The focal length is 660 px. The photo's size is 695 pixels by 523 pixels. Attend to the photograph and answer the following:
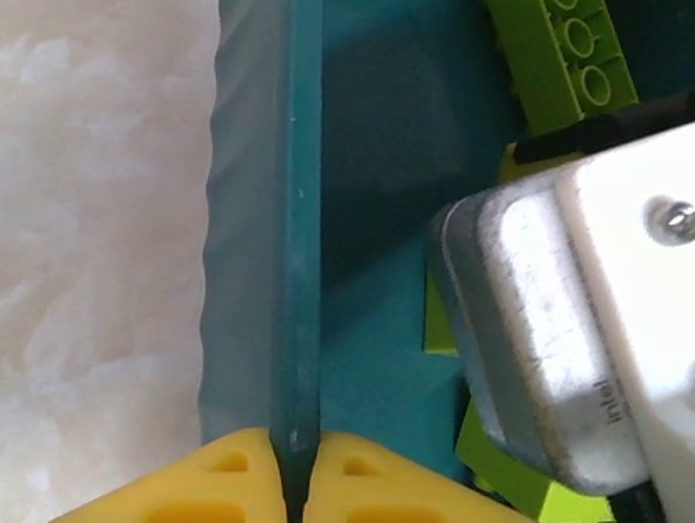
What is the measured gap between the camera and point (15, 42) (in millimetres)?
220

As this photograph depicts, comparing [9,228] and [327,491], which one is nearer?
[327,491]

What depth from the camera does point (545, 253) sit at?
0.286 feet

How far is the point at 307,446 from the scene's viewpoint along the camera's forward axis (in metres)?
0.085

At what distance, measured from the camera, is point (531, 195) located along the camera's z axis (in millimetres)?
88

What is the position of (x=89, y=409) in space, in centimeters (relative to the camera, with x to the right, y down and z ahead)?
(-7.9, 4.5, 19.7)

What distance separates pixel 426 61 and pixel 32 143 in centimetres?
13.3

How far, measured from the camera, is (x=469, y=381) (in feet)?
0.364

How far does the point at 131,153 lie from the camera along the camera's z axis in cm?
21.7

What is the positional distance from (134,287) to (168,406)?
3.9cm

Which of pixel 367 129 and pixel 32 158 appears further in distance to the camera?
pixel 32 158

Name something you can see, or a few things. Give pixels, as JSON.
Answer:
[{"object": "dark teal tray", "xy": [267, 155]}]

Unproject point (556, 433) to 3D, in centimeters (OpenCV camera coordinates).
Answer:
(2.6, 2.1, 8.4)

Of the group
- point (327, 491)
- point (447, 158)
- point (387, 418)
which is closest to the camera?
point (327, 491)

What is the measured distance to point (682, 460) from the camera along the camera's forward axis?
80 millimetres

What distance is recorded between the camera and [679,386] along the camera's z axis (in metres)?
0.081

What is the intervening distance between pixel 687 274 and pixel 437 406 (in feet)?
0.350

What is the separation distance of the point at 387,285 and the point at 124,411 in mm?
90
